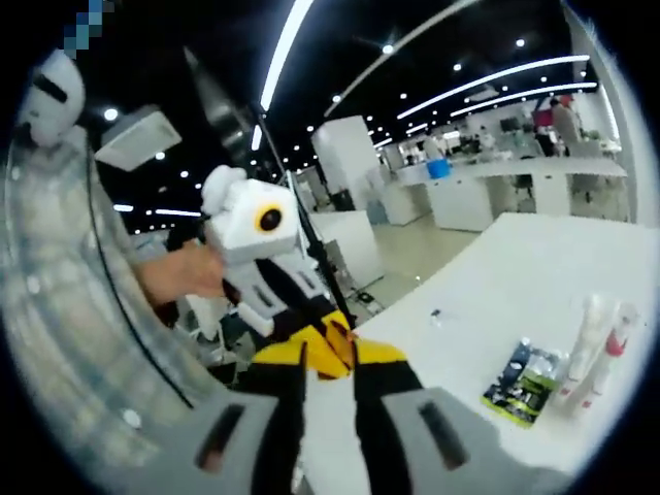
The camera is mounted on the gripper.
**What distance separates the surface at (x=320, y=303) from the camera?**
It's 0.175 m away.

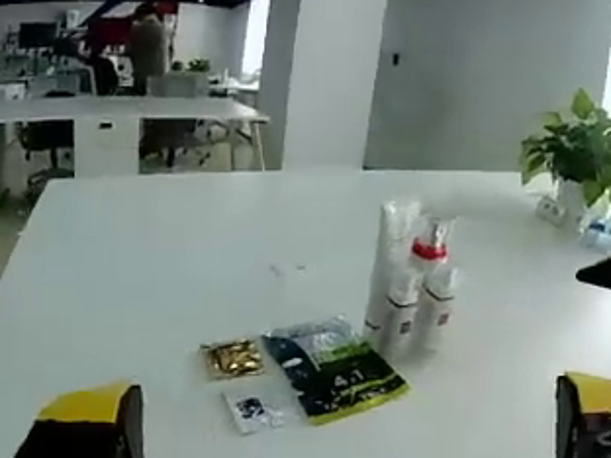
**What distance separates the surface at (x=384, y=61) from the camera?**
It's 3.658 m away.

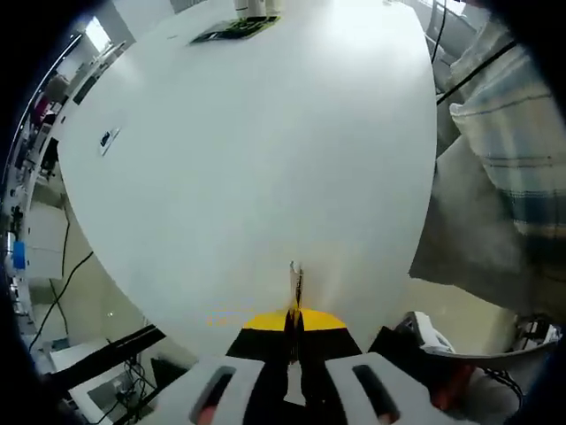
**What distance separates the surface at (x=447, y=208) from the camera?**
It's 0.123 m away.

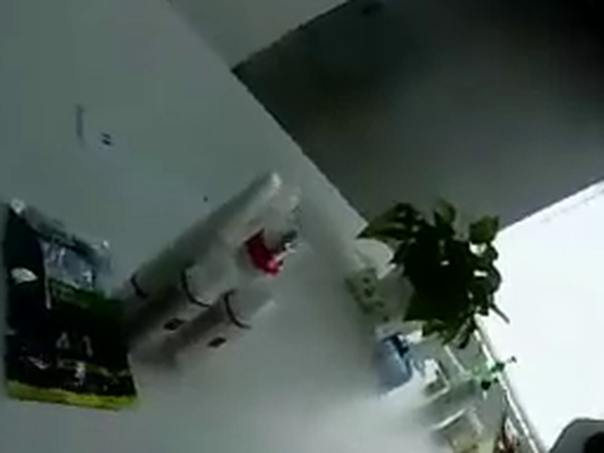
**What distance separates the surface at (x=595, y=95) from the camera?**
It's 2.558 m away.

